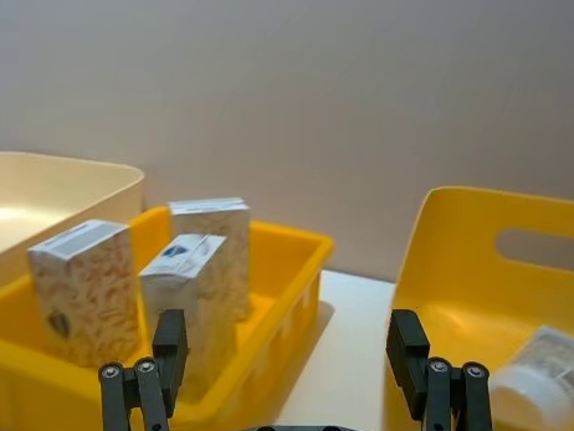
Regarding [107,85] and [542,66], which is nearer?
[542,66]

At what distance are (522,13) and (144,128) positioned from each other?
384mm

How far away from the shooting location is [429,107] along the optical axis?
448 millimetres

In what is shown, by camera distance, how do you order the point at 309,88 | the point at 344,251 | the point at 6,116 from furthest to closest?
the point at 6,116 > the point at 344,251 > the point at 309,88

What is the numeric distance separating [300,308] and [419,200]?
18.4 centimetres

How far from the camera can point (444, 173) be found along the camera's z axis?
0.463 meters

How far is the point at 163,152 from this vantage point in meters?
0.552

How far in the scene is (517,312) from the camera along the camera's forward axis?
1.423 ft

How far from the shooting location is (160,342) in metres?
0.151

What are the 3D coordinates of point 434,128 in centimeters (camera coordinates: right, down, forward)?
(13.3, -7.9, 45.3)

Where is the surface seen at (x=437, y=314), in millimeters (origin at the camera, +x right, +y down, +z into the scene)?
(135, 89, 443)

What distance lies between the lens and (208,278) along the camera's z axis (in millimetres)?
287

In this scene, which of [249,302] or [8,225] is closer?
[249,302]

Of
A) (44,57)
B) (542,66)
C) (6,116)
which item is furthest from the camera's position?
(6,116)

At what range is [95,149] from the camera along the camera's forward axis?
583 millimetres

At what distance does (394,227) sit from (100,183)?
1.132 ft

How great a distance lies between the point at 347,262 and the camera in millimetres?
522

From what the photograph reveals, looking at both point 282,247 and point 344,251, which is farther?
point 344,251

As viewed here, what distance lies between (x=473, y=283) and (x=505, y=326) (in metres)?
0.044

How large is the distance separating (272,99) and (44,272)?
28.3 cm

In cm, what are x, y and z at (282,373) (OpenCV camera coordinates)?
(-0.3, 11.6, 35.7)

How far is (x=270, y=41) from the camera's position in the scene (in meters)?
0.472

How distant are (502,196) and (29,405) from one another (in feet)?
1.234
